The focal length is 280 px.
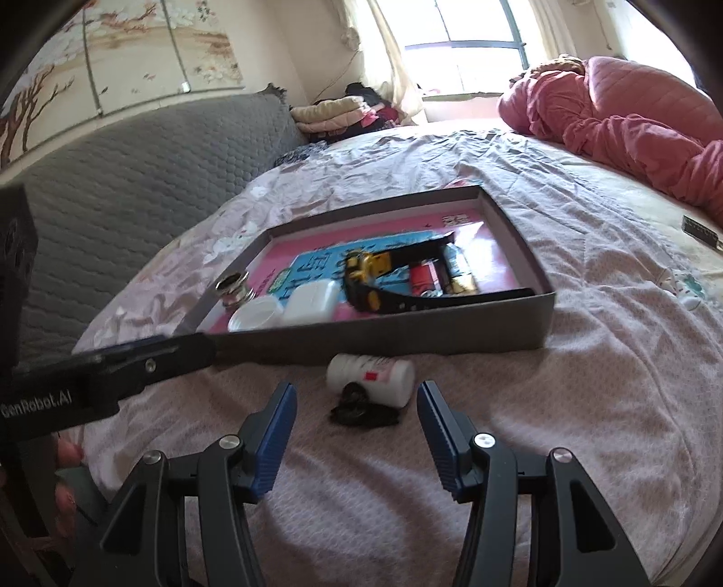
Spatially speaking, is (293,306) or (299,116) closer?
(293,306)

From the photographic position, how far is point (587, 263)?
18.6 centimetres

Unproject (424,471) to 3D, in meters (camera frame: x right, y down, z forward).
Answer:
(0.032, 0.076, 0.118)

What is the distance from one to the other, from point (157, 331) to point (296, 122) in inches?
74.69

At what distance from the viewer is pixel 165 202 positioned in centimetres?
72.1

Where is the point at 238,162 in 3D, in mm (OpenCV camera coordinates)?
(-561, -716, 1060)

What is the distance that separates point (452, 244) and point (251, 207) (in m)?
0.59

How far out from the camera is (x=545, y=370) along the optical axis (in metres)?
0.12

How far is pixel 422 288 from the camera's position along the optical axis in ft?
0.64

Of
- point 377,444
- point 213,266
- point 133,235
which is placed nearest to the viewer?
point 377,444

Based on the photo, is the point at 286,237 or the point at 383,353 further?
the point at 286,237

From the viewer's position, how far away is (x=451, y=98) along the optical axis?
200.1 cm

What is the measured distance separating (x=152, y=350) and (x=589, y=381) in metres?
0.21

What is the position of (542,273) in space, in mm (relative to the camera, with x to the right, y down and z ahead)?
(114, -26, 143)

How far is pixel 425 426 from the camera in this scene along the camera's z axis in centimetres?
9.8

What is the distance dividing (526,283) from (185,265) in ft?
1.77

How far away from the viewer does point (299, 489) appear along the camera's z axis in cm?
12.3

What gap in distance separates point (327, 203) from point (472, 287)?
1.343 feet

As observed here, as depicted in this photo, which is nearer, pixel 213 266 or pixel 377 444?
pixel 377 444

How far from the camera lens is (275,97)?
1.40 metres

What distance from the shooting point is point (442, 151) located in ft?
1.96

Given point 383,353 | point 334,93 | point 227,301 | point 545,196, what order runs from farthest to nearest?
point 334,93 > point 545,196 > point 227,301 > point 383,353

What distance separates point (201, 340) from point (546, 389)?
0.575ft
